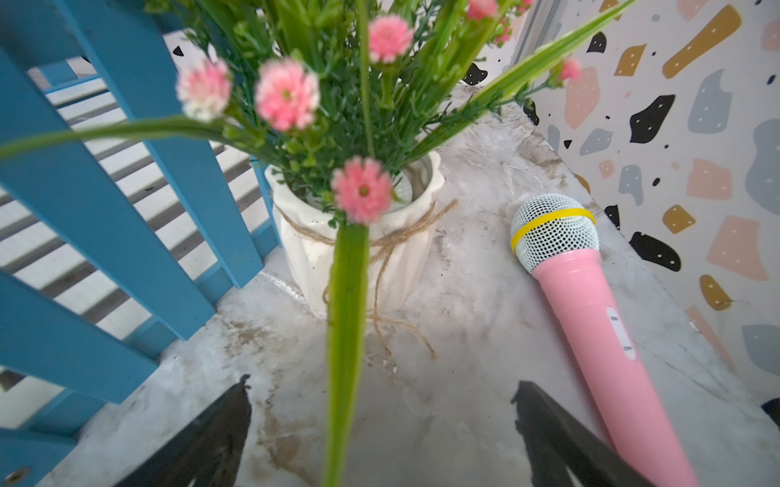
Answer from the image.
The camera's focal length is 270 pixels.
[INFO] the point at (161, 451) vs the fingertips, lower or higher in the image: lower
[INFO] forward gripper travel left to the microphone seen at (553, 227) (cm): 9.4
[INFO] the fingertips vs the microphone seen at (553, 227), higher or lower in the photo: lower
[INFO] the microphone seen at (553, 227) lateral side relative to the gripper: right
